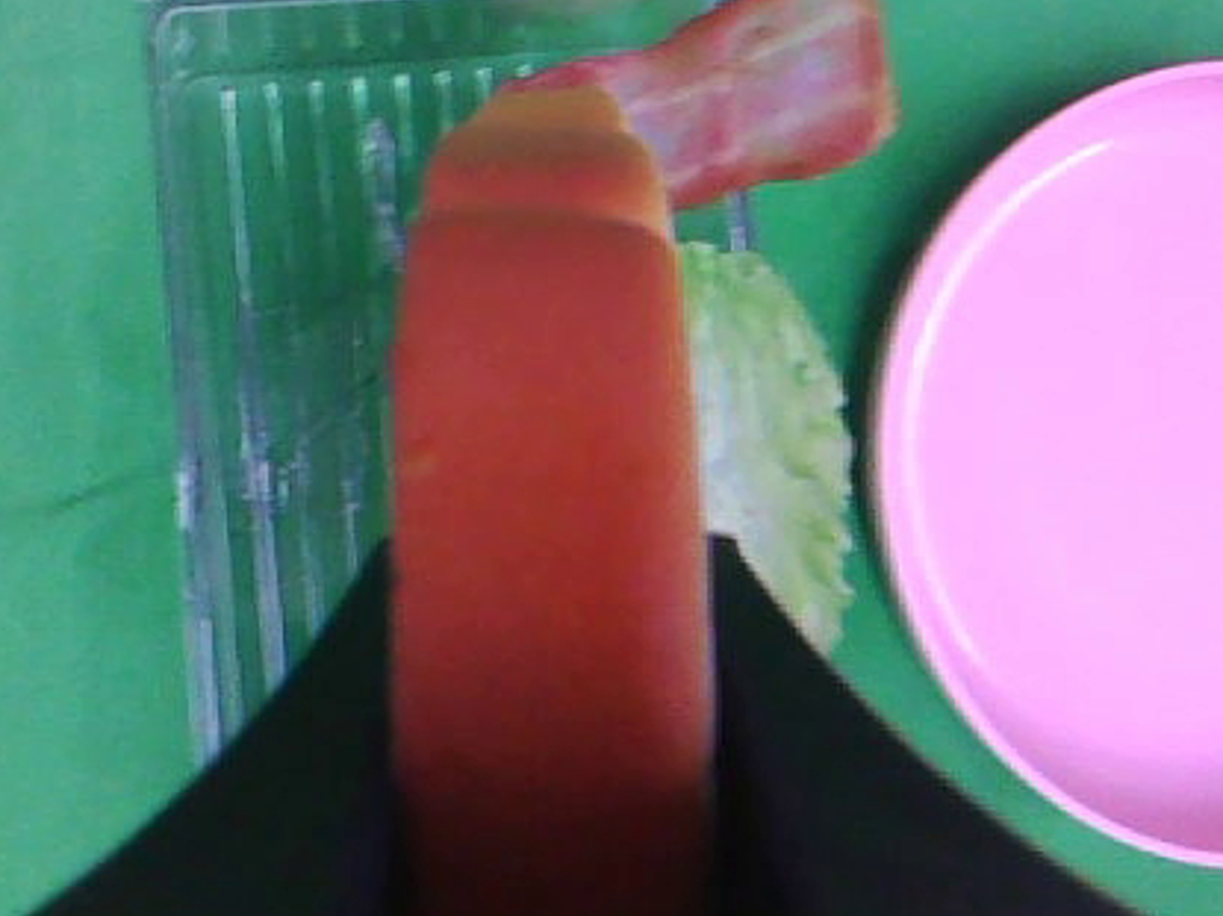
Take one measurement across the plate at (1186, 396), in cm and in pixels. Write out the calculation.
Physical span: about 20.1 cm
Edge pixels: (1183, 66), (1183, 858)
Span in pixels = 858 - 66 = 792 px
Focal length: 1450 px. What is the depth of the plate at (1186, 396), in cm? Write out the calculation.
Distance = focal length * physical span / span in pixels = 1450 * 20.1 / 792 = 36.8 cm
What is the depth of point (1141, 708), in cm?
39.0
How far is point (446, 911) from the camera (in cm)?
8.2
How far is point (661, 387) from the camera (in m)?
0.091
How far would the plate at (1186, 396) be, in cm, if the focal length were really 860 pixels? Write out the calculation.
Distance = focal length * physical span / span in pixels = 860 * 20.1 / 792 = 21.8 cm
